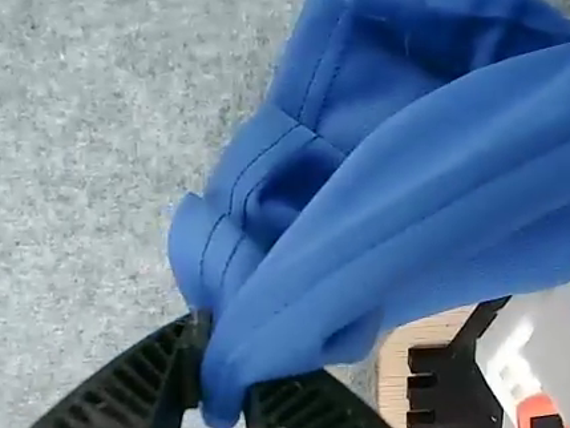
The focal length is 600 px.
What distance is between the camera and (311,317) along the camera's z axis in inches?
4.41

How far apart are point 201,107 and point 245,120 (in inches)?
0.60

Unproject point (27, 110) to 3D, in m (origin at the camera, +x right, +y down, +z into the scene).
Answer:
(-0.089, -0.035, 0.204)

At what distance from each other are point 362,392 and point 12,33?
18.2cm

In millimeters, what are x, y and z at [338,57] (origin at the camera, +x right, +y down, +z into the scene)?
(15, -44, 175)

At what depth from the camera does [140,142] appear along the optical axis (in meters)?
0.21

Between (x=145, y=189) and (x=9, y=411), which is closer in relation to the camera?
(x=145, y=189)

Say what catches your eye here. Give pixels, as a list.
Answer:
- blue shirt [432,153]

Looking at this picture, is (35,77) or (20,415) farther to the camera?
(20,415)

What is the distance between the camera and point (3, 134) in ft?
0.68

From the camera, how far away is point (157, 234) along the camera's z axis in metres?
0.22

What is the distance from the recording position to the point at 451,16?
167 mm

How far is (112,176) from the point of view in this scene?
0.21 metres

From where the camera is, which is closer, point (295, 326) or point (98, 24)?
point (295, 326)

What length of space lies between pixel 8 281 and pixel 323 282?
6.46 inches

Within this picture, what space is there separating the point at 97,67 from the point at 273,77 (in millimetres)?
59

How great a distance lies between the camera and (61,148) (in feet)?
0.68

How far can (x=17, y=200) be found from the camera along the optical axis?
0.22 meters
